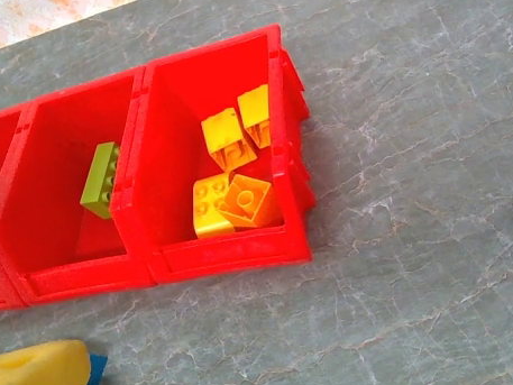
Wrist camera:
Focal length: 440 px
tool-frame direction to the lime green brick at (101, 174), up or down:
down
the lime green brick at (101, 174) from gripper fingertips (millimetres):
353
